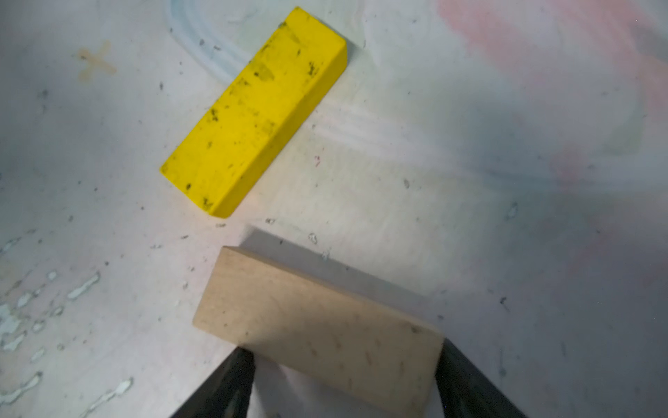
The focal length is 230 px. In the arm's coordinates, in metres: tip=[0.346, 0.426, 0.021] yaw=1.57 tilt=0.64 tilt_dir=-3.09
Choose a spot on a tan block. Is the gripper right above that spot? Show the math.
Tan block: pixel (318, 325)
Spot straight below the gripper: (337, 349)
Offset right in the image ≈ -0.006 m
Offset up in the image ≈ 0.011 m
Image right, in the arm's axes = (cos(yaw), sin(yaw)) = (cos(1.57), sin(1.57)) = (0.001, 1.000)
Image up, in the arm's axes = (-sin(yaw), cos(yaw)) = (-1.000, 0.001)
Move = offset right * image right + offset up * image up = -0.006 * (0.001, 1.000) + 0.011 * (-1.000, 0.001) = (-0.011, -0.006) m
New position = tip + move = (0.346, 0.426) + (-0.011, -0.006) = (0.335, 0.420) m
Length of the move = sqrt((-0.011)^2 + (-0.006)^2) = 0.013 m
Lined up (within 0.02 m)? 0.013 < 0.02, so yes
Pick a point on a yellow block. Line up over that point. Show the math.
Yellow block: pixel (253, 112)
Spot straight below the gripper: (337, 349)
Offset right in the image ≈ -0.036 m
Offset up in the image ≈ 0.091 m
Image right, in the arm's axes = (cos(yaw), sin(yaw)) = (cos(1.57), sin(1.57)) = (0.001, 1.000)
Image up, in the arm's axes = (-sin(yaw), cos(yaw)) = (-1.000, 0.001)
Move = offset right * image right + offset up * image up = -0.036 * (0.001, 1.000) + 0.091 * (-1.000, 0.001) = (-0.091, -0.036) m
New position = tip + move = (0.346, 0.426) + (-0.091, -0.036) = (0.255, 0.390) m
Length of the move = sqrt((-0.091)^2 + (-0.036)^2) = 0.098 m
Lined up before moving (within 0.02 m)? 0.098 >= 0.02, so no
